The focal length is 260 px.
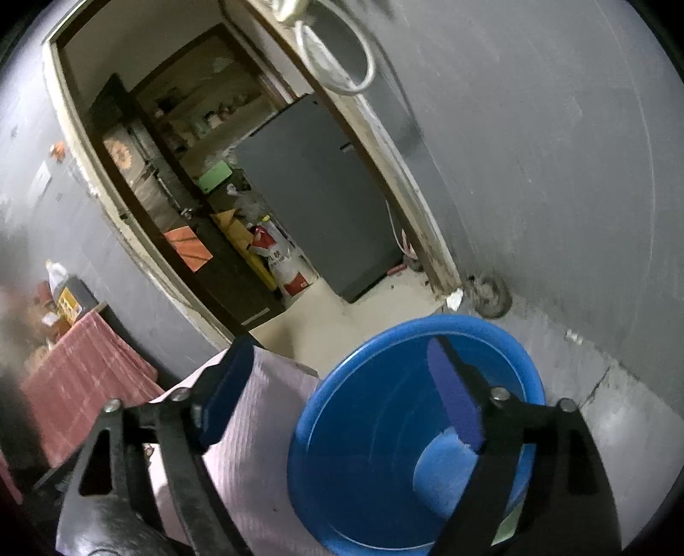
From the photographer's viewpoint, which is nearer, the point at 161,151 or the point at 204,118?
the point at 161,151

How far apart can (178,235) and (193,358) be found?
0.880m

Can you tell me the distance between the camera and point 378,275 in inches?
47.34

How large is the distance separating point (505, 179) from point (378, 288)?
2.628 ft

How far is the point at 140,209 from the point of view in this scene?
637mm

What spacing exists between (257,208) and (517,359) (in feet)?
5.305

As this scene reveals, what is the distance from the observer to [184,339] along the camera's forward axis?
0.690m

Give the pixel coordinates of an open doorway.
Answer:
(257, 205)

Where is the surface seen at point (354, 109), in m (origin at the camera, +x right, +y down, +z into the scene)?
(0.047, -0.428, 0.597)

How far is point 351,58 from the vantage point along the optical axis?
0.520m

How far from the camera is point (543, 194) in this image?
371mm

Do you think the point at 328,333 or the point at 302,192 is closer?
the point at 302,192

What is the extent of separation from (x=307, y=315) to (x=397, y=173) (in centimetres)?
92.8

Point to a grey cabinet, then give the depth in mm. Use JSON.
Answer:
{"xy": [325, 193], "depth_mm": 1011}

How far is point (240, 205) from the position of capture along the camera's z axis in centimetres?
154.5

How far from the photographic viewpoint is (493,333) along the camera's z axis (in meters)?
0.214

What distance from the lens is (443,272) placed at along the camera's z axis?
32.60 inches

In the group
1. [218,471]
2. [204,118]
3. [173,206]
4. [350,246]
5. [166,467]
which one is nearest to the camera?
[166,467]

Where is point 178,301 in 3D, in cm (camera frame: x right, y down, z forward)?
(-45.8, 8.5, 65.7)
